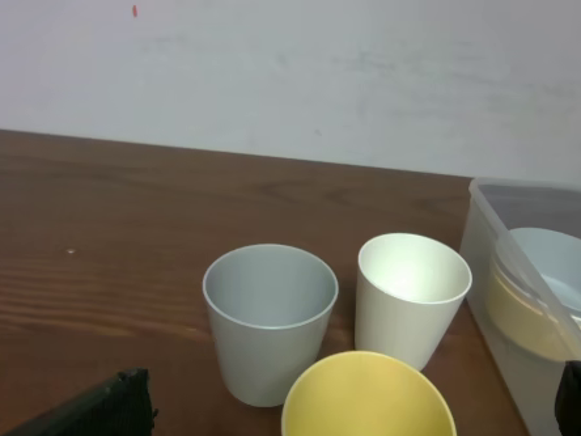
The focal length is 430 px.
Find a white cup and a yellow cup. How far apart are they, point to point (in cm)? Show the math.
White cup: at (414, 276), depth: about 32.2 cm
Yellow cup: at (367, 419), depth: about 22.6 cm
Difference in the image plane: about 7.8 cm
Depth difference = 32.2 - 22.6 = 9.6 cm
Total distance = sqrt(difference in the image plane^2 + depth difference^2) = sqrt(7.8^2 + 9.6^2) = 12.4 cm
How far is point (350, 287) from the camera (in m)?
0.387
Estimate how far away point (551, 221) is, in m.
0.394
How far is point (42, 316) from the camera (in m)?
0.311
